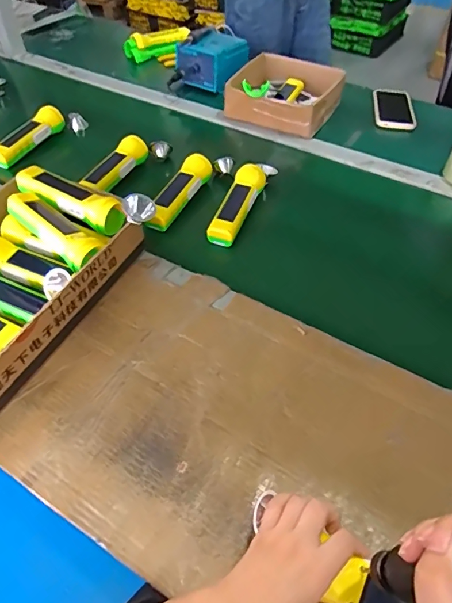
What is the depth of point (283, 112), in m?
0.909
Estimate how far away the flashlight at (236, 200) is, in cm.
71.5
